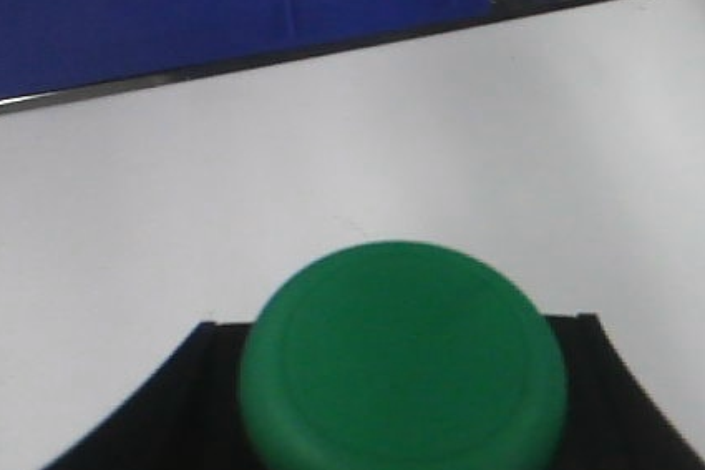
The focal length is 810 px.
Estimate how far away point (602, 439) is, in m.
0.09
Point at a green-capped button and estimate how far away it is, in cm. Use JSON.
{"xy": [403, 386], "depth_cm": 8.7}
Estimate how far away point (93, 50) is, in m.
0.46
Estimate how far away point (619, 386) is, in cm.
9.6
